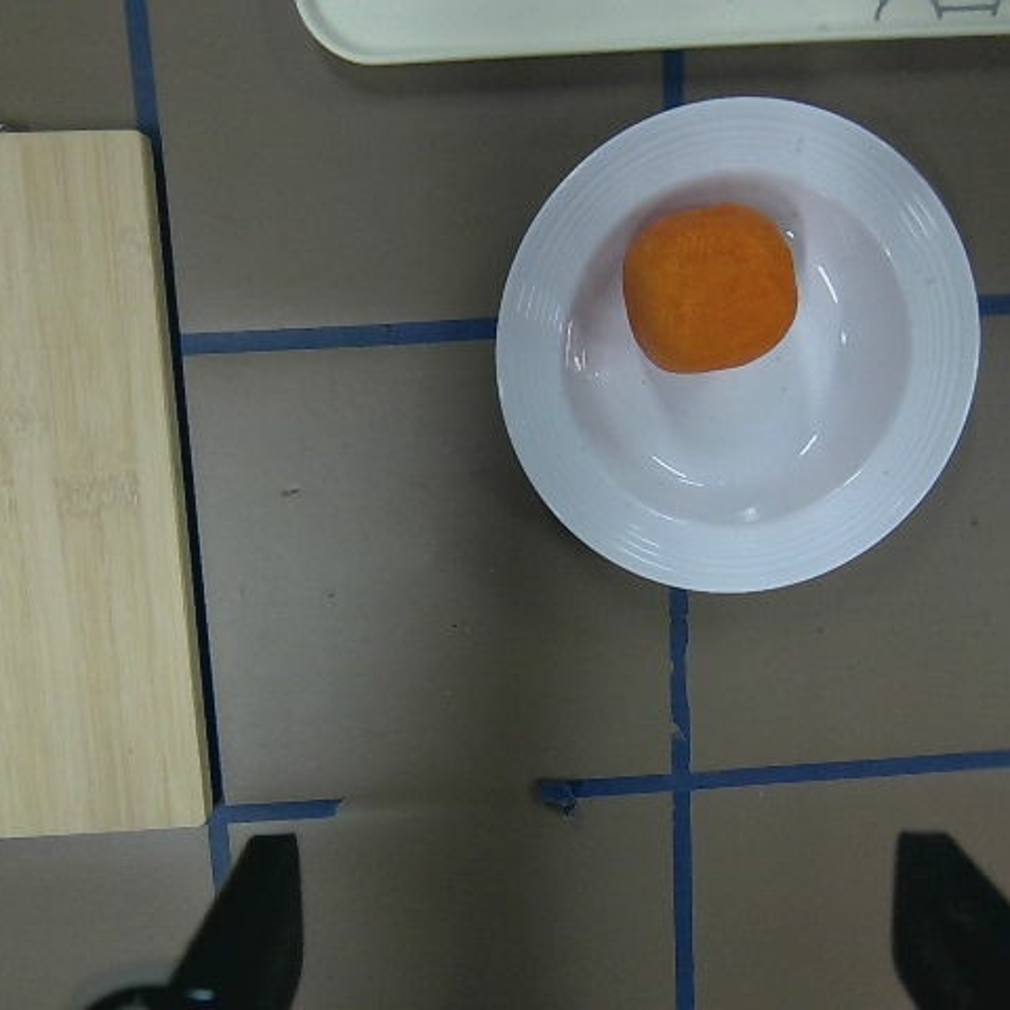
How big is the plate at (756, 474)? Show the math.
Physical size: about 22.0 cm
Edge pixels: (738, 99), (738, 590)
Size in pixels = 590 - 99 = 491 px
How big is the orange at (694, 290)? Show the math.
Physical size: about 7.2 cm
Edge pixels: (625, 302), (795, 274)
Size in pixels = sqrt((795 - 625)^2 + (302 - 274)^2) = 172 px
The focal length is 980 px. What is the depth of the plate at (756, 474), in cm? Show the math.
Depth = focal length * physical size / size in pixels = 980 * 22.0 / 491 = 43.9 cm
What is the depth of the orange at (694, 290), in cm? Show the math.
Depth = focal length * physical size / size in pixels = 980 * 7.2 / 172 = 41.0 cm
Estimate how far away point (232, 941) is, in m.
0.12
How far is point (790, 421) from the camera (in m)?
0.47
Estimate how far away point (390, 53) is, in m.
0.44
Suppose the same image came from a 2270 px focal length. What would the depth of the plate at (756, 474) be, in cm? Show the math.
Depth = focal length * physical size / size in pixels = 2270 * 22.0 / 491 = 101.7 cm
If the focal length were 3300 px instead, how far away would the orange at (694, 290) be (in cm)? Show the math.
Depth = focal length * physical size / size in pixels = 3300 * 7.2 / 172 = 138.1 cm
